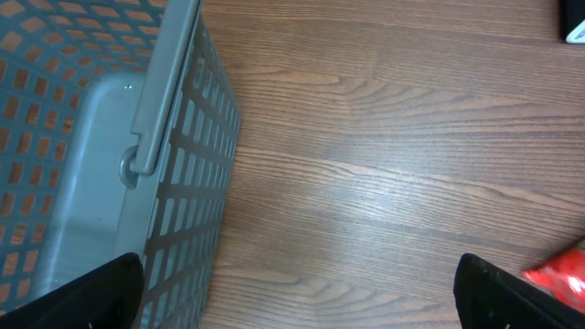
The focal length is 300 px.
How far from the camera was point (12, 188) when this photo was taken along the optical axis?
34.7cm

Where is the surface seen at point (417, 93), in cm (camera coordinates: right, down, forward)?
(17.3, -10.1, 41.5)

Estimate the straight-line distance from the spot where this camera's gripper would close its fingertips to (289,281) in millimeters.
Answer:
325

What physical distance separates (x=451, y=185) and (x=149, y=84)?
0.380 metres

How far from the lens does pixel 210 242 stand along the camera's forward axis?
1.165 ft

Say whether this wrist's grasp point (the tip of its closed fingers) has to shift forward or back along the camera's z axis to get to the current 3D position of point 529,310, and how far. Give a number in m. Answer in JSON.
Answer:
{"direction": "back", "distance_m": 0.031}

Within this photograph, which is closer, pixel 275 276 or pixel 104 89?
pixel 275 276

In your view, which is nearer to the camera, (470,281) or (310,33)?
(470,281)

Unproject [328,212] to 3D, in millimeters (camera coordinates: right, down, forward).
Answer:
(47, 64, 404)

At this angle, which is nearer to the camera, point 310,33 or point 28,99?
point 28,99

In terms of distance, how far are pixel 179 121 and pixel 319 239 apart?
263 millimetres

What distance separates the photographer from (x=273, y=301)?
395 millimetres

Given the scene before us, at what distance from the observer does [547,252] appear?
37.5 cm

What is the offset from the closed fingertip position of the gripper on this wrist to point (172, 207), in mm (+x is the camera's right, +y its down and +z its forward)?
(-84, -4, 111)

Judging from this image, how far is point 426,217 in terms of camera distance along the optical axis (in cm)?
39.3

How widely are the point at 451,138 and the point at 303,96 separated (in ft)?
0.693

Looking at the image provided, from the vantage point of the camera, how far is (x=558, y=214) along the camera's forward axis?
379 mm

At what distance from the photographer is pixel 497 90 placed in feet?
1.334

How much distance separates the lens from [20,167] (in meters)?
0.353

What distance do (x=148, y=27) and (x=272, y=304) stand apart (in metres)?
0.361

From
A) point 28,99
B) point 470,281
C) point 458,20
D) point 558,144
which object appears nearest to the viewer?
point 470,281

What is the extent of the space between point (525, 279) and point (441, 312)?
113 millimetres

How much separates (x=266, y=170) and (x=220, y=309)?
198 millimetres

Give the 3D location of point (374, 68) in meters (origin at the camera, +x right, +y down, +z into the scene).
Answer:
(0.115, -0.140, 0.425)

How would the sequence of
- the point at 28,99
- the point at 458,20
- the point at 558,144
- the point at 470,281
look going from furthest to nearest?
the point at 458,20, the point at 558,144, the point at 28,99, the point at 470,281

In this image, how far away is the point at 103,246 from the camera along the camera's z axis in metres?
0.417

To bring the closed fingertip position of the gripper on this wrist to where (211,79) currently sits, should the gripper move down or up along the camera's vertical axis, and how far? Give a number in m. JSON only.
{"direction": "up", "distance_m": 0.107}
